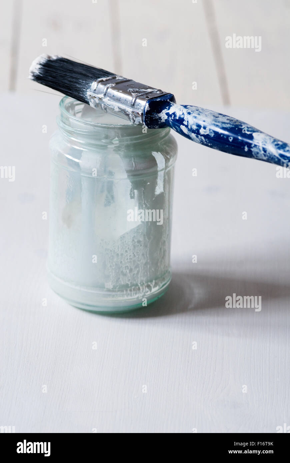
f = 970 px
The true length of the metal ferrule at <122, 97>, not its pixel size, is 4.5cm.
Lengthwise, the jar rim at <101, 129> comes in at around 6.3cm.
Edge to edge, the glass jar spans 7.0cm.
The physical length of the glass jar comes to roughly 11.6cm.
The camera depth at the jar rim at <101, 129> is 54.3cm.
The z-distance from the camera to the glass jar is 55.7cm.
The actual length of the paint brush bristle at <66, 76> is close to 4.9cm.
